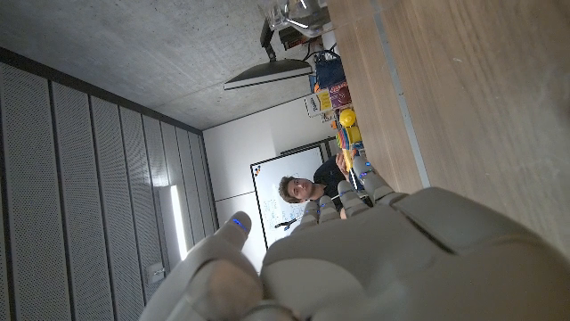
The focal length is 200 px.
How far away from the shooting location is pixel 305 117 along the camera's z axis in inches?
95.72

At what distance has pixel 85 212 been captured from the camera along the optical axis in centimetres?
121.7

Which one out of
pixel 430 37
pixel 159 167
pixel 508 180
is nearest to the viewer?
pixel 508 180

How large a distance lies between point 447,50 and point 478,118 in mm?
56

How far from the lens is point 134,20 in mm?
1060

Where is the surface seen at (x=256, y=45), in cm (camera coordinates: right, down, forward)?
(-21.9, -84.5, 145.0)

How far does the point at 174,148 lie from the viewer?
2.086 metres

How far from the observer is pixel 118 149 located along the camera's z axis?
4.981 feet

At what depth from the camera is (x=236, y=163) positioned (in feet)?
8.324

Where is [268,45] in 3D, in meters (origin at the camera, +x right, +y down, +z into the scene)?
(-0.089, -0.584, 1.009)

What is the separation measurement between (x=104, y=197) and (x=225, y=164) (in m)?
1.325

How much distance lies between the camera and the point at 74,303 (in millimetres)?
1069

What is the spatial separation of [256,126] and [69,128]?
1.645 m

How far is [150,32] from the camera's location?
1.152m

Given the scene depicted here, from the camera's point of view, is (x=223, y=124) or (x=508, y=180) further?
(x=223, y=124)

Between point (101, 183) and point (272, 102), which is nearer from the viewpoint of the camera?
point (101, 183)

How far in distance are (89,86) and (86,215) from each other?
0.848 m

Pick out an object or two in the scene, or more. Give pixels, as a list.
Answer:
- bottle [298,11]
